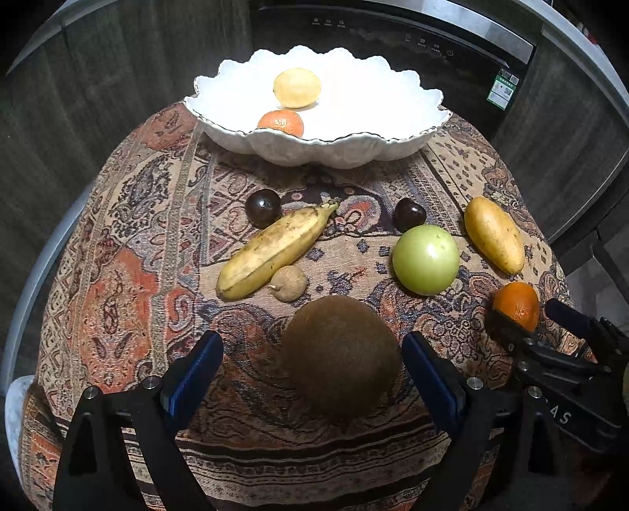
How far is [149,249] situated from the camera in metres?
0.172

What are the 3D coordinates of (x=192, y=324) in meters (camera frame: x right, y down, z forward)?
(-0.080, 0.038, 0.147)

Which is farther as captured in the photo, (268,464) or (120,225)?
(120,225)

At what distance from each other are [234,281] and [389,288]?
0.106 metres

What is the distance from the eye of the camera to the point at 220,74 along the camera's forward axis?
0.221 metres

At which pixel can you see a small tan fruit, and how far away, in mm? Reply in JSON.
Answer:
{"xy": [289, 278], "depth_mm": 147}

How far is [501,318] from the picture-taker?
11.9 cm

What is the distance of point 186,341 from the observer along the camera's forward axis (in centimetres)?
14.1

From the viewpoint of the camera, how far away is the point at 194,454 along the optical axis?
0.345ft

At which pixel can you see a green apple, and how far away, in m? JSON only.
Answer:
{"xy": [425, 260], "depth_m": 0.138}

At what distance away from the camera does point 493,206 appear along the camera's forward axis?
0.162m

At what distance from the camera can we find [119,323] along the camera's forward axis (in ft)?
0.462

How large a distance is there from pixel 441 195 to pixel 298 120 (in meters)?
0.158

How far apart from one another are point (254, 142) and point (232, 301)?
0.371 ft

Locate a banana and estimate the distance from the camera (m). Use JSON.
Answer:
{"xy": [271, 248], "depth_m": 0.150}

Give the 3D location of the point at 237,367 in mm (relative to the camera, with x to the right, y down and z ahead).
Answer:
(-46, 62, 136)

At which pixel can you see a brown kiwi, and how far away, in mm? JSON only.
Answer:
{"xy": [340, 360], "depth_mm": 99}

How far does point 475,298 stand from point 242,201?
0.212 m

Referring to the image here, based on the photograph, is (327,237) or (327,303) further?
(327,237)

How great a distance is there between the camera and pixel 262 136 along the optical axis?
144mm

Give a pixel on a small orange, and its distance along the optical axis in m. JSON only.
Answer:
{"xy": [281, 123], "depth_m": 0.191}

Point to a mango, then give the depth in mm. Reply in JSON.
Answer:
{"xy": [494, 235], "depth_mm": 158}

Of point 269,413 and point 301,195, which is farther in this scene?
point 301,195
